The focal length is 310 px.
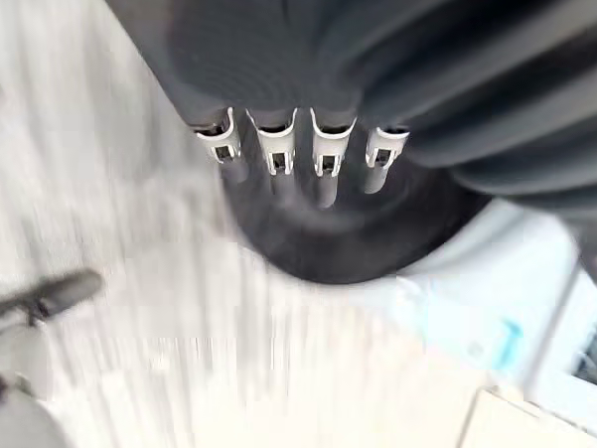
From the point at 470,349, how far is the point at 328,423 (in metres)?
1.070

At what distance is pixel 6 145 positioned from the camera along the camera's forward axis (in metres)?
0.467

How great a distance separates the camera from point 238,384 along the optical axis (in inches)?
33.27

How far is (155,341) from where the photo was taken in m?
0.683

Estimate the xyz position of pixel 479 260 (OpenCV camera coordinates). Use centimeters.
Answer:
(17.9, 3.7, 30.0)

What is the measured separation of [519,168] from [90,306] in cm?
70.6

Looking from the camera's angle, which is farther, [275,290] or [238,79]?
[275,290]

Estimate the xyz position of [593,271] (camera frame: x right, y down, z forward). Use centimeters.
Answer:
(16.1, 2.6, 16.2)

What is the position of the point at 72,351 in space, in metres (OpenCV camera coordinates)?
(-0.431, 0.243, 0.588)

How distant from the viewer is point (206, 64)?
0.064 meters

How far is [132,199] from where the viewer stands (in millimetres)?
587

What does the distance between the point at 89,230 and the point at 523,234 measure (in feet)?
2.092

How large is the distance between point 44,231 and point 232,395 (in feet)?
2.010

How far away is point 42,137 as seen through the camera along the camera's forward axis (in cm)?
49.0

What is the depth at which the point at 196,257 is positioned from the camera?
0.689 metres

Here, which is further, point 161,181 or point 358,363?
point 358,363

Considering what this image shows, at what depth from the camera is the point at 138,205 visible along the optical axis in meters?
0.596

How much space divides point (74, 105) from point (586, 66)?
2.041ft

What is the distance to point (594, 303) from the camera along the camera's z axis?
24.1cm

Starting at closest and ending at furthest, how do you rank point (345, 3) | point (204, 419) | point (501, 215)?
point (345, 3)
point (501, 215)
point (204, 419)

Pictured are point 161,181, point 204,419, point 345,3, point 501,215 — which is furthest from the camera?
point 204,419

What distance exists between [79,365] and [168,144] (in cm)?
46.4

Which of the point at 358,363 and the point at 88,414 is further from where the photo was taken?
the point at 358,363
